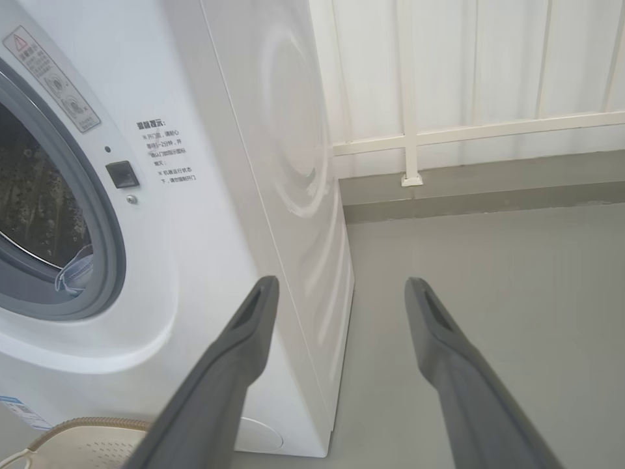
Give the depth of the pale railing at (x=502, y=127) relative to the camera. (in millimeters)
865
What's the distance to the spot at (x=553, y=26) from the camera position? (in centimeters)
74.8
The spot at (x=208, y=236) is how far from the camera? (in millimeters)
263
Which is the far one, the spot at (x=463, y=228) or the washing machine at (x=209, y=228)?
spot at (x=463, y=228)
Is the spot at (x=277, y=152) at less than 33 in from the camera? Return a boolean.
True
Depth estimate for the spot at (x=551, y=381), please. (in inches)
18.6
